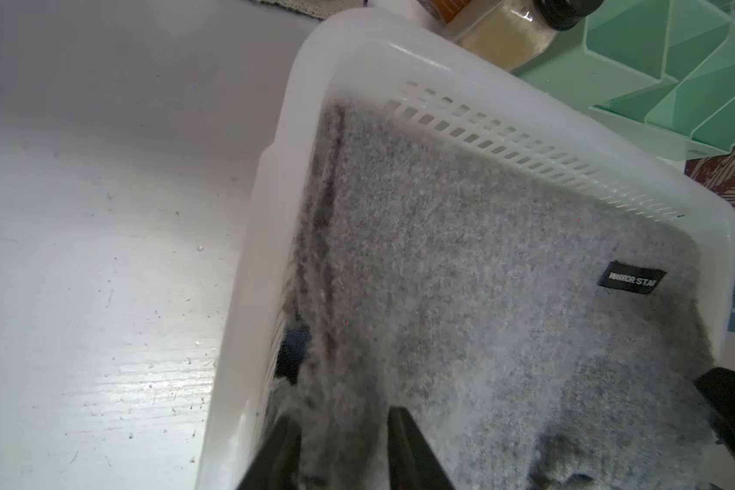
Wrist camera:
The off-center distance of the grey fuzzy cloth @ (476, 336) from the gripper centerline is 6.1 centimeters right.
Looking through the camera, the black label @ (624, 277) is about 18.2 centimeters away.
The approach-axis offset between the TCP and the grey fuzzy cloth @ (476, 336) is 4.3 centimeters.
